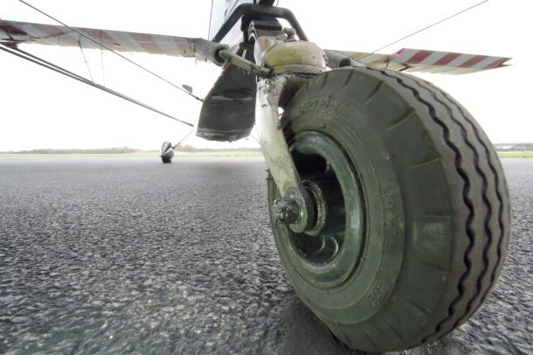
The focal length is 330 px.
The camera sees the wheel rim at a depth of 0.281 m.
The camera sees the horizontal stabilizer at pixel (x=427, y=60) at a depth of 1.418 m.
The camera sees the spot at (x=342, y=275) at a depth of 0.245 m.
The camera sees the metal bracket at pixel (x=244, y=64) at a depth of 0.346 m.
